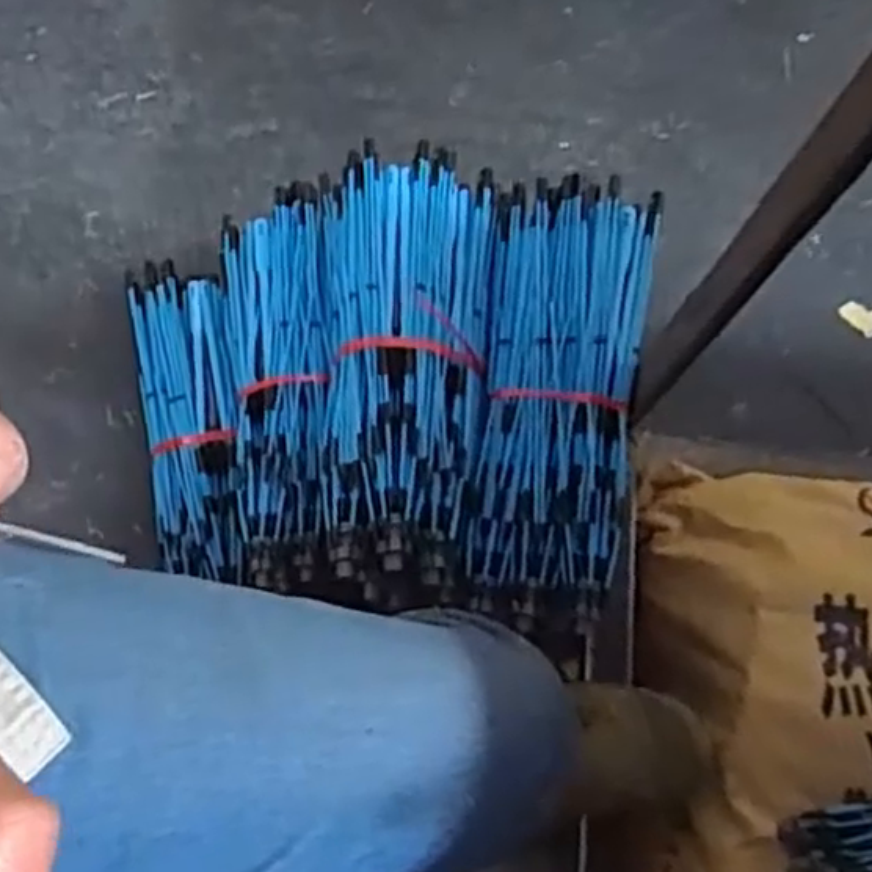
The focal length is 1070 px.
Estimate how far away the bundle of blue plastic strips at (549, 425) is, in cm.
75.4
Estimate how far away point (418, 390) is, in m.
0.756
